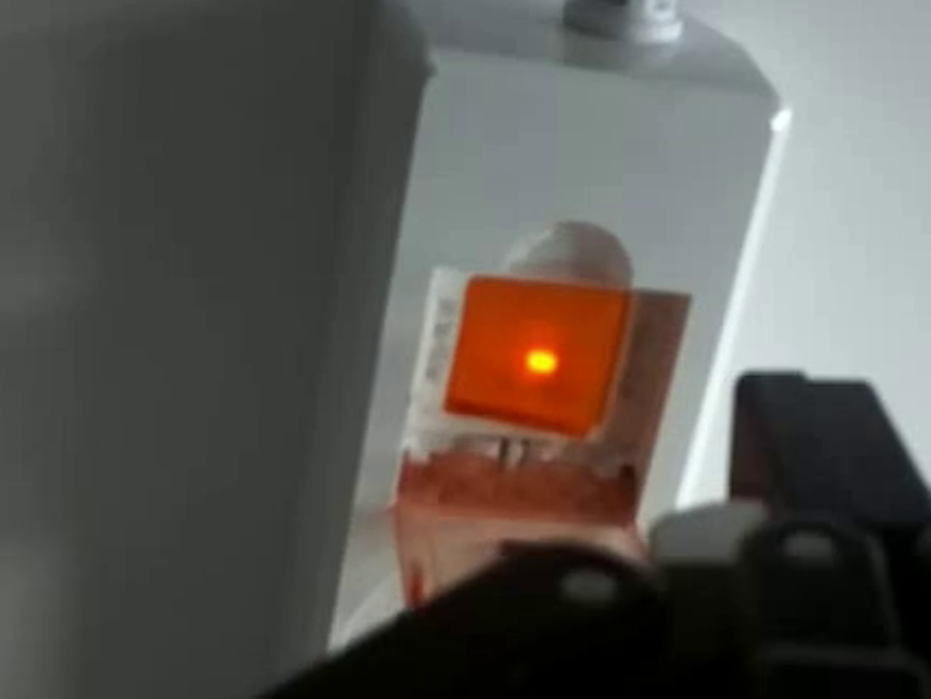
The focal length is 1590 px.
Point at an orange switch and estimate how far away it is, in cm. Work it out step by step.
Position in the image: (543, 331)
Endpoints: (458, 336), (616, 367)
Apparent size = sqrt((616 - 458)^2 + (367 - 336)^2) = 161 px
True size: about 2.1 cm
Distance from the camera = focal length * true size / apparent size = 1590 * 2.1 / 161 = 20.7 cm
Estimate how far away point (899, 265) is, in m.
0.253
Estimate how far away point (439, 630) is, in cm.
11.4
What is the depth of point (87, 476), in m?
0.244
